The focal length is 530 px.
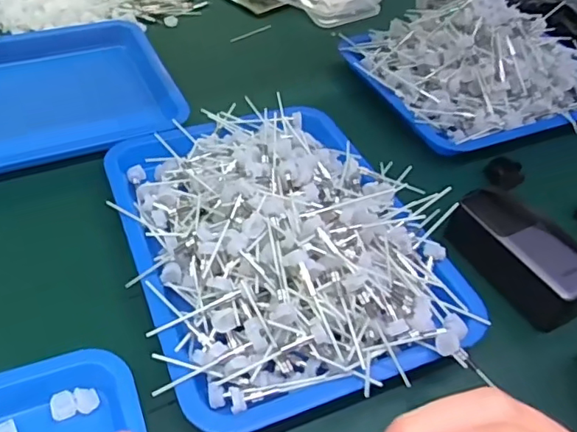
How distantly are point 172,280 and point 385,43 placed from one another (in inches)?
18.43

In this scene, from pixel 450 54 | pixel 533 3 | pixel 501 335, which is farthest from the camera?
pixel 533 3

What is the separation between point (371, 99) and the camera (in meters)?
0.76

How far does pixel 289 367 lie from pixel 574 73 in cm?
57.9

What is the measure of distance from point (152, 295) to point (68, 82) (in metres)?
0.44

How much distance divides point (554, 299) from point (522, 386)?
0.08 m

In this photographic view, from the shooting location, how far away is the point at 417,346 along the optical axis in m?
0.44

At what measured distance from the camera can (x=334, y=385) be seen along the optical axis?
404 mm

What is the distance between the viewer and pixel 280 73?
2.592 ft

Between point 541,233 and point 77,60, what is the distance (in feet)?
2.10

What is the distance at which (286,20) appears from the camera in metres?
0.84

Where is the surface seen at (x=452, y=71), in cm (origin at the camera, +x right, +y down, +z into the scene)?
(19.7, -17.7, 65.7)

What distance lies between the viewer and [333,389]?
0.40m

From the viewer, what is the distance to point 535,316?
0.50m

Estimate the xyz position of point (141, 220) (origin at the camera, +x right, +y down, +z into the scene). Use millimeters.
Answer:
(-138, 4, 485)

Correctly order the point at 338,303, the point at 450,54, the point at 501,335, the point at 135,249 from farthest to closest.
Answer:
the point at 450,54 → the point at 501,335 → the point at 135,249 → the point at 338,303

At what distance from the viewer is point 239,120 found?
599 mm

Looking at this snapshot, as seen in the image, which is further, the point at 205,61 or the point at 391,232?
the point at 205,61

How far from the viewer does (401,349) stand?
1.450ft

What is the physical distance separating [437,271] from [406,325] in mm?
78

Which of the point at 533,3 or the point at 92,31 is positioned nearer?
the point at 92,31

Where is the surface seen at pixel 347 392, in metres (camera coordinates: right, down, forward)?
(0.042, 0.128, 0.402)

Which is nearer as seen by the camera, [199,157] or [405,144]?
[199,157]
